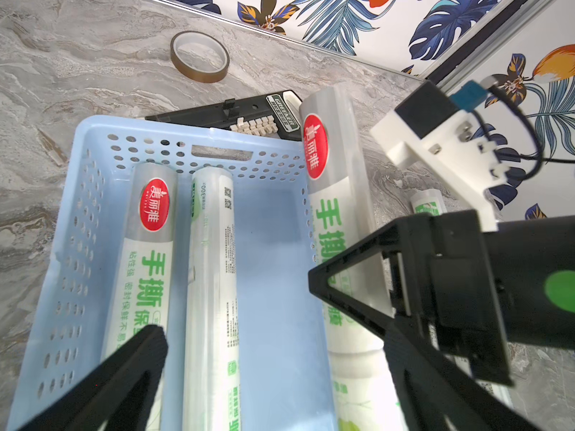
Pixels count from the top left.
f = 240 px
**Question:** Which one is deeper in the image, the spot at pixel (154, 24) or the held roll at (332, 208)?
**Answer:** the spot at pixel (154, 24)

